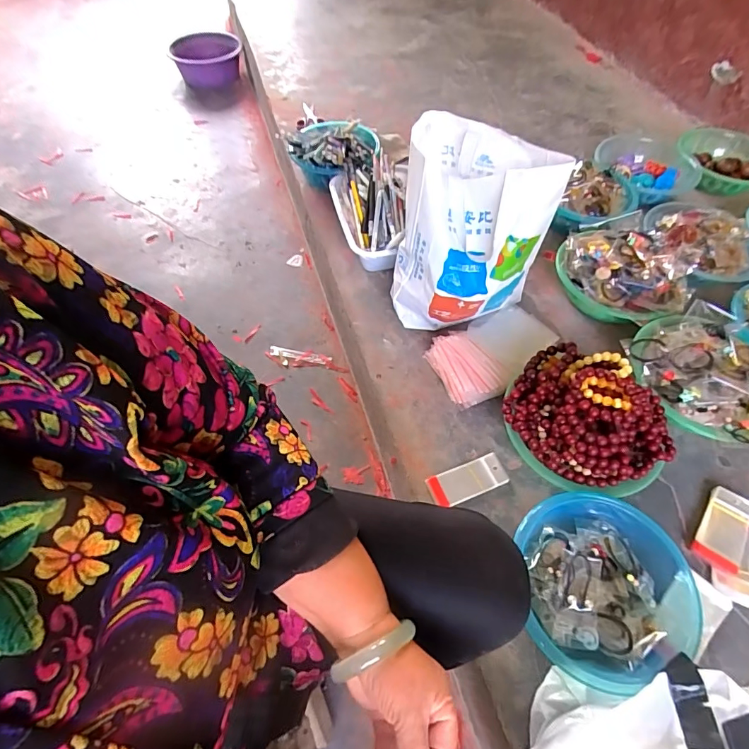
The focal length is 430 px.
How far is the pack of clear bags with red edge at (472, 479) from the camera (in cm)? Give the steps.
Endpoints: (431, 496), (503, 467)
True size ≈ 12.2 cm
Apparent size = √((503 - 431)² + (496 - 467)²) = 78 px
Depth = focal length × true size / apparent size = 430 × 12.2 / 78 = 67.3 cm
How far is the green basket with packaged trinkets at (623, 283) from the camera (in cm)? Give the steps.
Endpoints: (556, 272), (690, 272)
True size ≈ 25.6 cm
Apparent size = 690 - 556 = 134 px
Depth = focal length × true size / apparent size = 430 × 25.6 / 134 = 82.1 cm
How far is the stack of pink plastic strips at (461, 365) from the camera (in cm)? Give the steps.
Endpoints: (439, 335), (481, 403)
True size ≈ 13.8 cm
Apparent size = √((481 - 439)² + (403 - 335)²) = 80 px
Depth = focal length × true size / apparent size = 430 × 13.8 / 80 = 74.2 cm
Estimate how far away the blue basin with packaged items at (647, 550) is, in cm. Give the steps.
Endpoints: (607, 497), (607, 693)
True size ≈ 25.9 cm
Apparent size = 693 - 497 = 196 px
Depth = focal length × true size / apparent size = 430 × 25.9 / 196 = 56.8 cm
